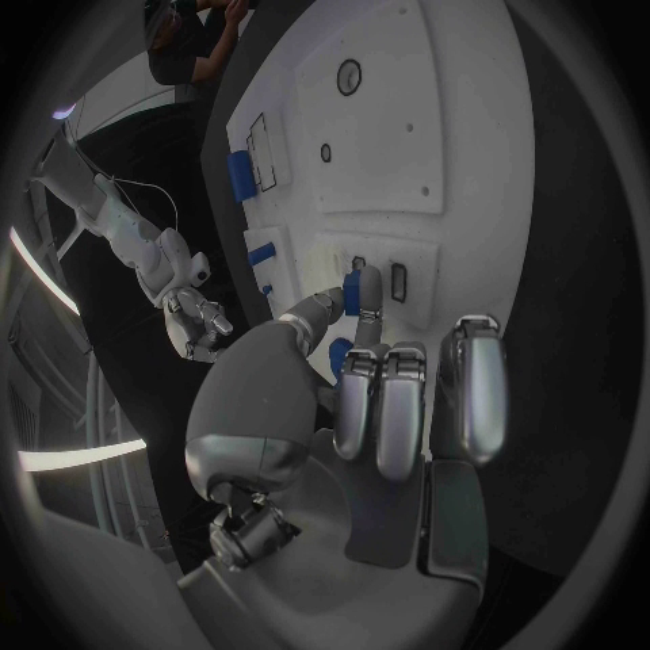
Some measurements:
From the lens, the surface at <370, 169> is about 10.4 centimeters away.
When the surface at <463, 186> and the surface at <301, 167> are compared by distance to the camera, the closer is the surface at <463, 186>.
Looking through the camera, the surface at <348, 150> is about 10.8 centimeters away.
The camera's distance to the surface at <440, 229> comes out to 9.5 centimeters.
The depth at the surface at <286, 142> is 15.8 centimeters.
The depth at the surface at <446, 283> is 10.6 centimeters.
The estimated distance from the surface at <370, 169> to the surface at <348, 150> is 2.2 centimeters.
As the crow flies, the surface at <301, 167> to the surface at <286, 142> is 3.3 centimeters.
